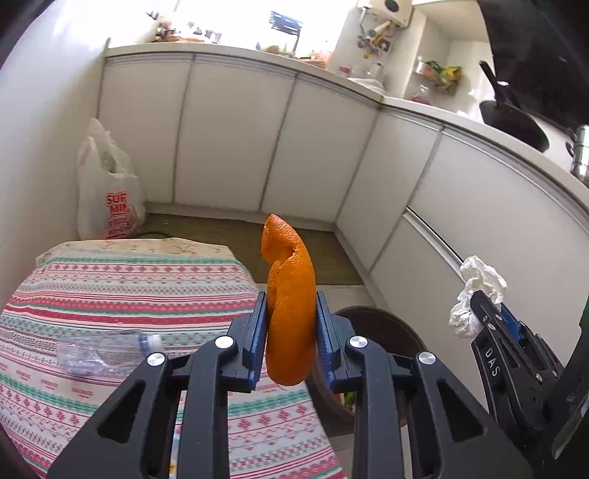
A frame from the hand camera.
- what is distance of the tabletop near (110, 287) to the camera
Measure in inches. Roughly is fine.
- 12 inches
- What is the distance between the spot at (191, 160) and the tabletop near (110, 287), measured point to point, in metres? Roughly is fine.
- 0.64 metres
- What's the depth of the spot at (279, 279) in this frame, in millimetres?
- 105 millimetres
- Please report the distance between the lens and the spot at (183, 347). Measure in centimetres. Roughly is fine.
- 29 centimetres
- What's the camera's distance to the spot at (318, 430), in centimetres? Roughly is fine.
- 24 centimetres
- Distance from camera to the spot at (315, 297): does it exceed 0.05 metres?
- yes
